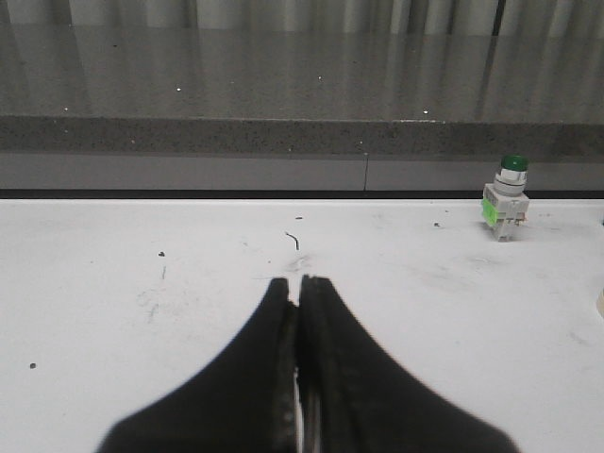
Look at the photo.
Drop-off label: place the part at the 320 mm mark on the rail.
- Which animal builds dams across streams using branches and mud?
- The beaver builds dams from branches and mud.
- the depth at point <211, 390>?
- Approximately 6.8 cm
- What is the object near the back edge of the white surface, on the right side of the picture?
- It is a small pushbutton switch with a green cap and a pale, boxy base.
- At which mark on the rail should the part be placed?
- 320 mm
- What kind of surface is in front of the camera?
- A white, marked tabletop
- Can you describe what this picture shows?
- A dark gripper reaches over a mostly bare white surface with scattered dark marks, with a small green-topped switch near the back right and a grey ledge behind.
